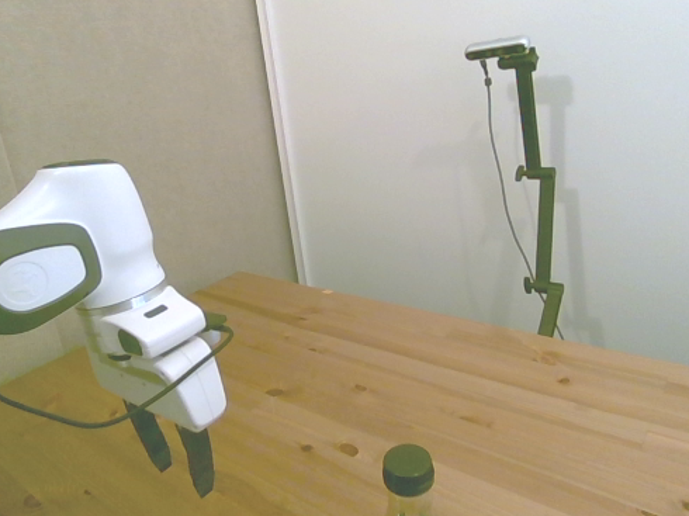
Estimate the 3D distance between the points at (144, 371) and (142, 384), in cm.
1.5
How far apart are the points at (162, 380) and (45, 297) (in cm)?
13.4
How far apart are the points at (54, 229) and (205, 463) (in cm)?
27.5
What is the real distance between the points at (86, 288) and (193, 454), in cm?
19.8
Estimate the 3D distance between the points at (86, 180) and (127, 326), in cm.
13.4
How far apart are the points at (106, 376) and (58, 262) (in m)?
0.206
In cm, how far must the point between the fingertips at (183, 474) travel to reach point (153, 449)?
4.6
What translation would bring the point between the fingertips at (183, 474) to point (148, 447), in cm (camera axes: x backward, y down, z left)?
-1.5, -2.2, 4.2
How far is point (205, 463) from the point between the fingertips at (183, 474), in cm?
6.1
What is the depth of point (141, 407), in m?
0.595
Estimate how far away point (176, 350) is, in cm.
48.8
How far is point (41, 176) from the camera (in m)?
0.482
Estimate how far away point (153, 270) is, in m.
0.525
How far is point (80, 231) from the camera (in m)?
0.462
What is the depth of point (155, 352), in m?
0.471
